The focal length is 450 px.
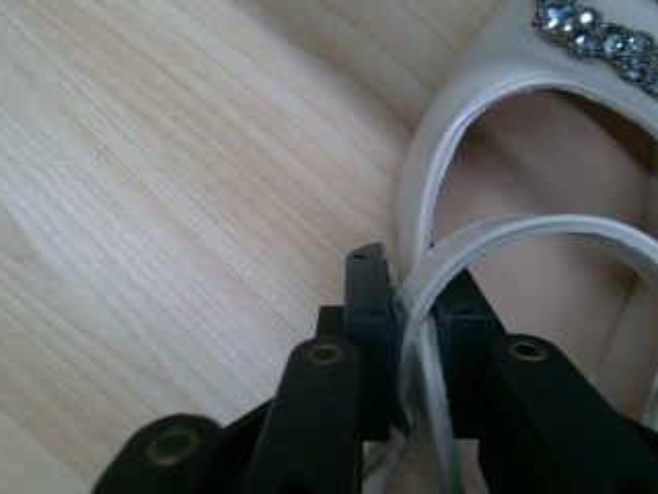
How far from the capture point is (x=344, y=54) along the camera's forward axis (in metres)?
0.140

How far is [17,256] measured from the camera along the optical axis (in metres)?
0.140

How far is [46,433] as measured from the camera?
0.139 metres

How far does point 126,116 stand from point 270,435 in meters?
0.119

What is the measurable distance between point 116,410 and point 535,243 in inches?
5.31

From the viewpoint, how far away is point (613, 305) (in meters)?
0.126

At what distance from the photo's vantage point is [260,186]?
0.139 metres

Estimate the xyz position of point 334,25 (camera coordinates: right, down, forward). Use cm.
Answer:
(0.2, -6.9, 14.0)

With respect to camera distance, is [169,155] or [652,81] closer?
[652,81]

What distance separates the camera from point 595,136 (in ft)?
0.446

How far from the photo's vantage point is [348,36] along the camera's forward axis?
140mm

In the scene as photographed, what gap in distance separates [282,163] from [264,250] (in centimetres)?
2.7

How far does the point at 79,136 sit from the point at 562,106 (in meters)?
0.150

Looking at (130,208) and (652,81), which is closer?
(652,81)

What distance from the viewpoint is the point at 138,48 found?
0.141 meters

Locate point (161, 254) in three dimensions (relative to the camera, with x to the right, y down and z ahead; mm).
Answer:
(-50, 2, 139)

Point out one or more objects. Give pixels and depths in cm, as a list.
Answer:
- sandal (562,186): 13.6 cm
